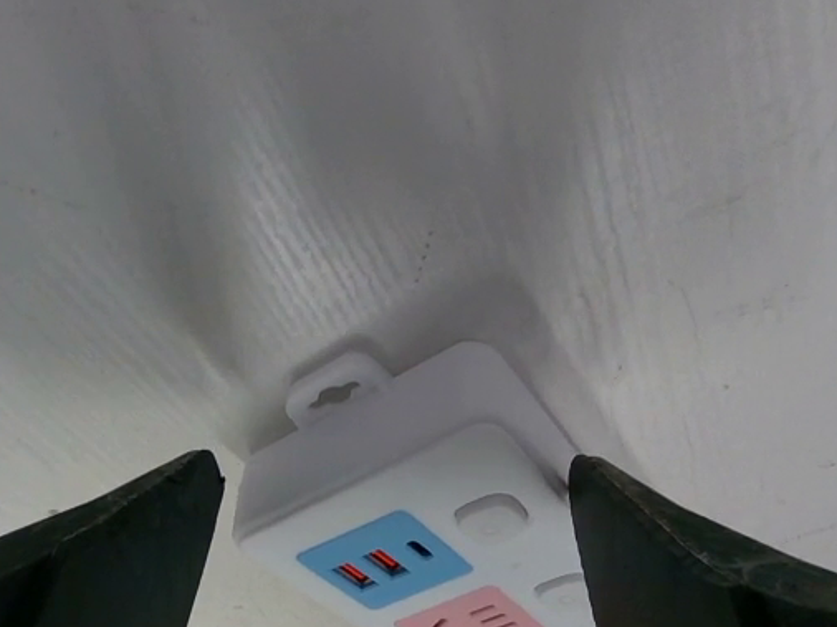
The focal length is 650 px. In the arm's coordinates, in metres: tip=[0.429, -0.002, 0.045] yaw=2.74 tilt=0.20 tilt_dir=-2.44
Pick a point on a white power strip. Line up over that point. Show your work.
White power strip: pixel (412, 507)
Going straight down, the gripper lands at: (389, 463)
Offset right in the image ≈ 0.006 m
Offset up in the image ≈ -0.011 m
Image right, in the arm's axes = (cos(yaw), sin(yaw)) = (cos(2.74), sin(2.74)) = (-0.920, 0.391)
Image up, in the arm's axes = (-sin(yaw), cos(yaw)) = (-0.391, -0.920)
Move = offset right × image right + offset up × image up = 0.006 × (-0.920, 0.391) + (-0.011) × (-0.391, -0.920) = (-0.001, 0.012) m
New position = tip + move = (0.429, -0.002) + (-0.001, 0.012) = (0.428, 0.010) m
Length of the move = √((-0.001)² + 0.012²) = 0.012 m
Lined up to begin with (within 0.02 m)? 0.012 < 0.02, so yes
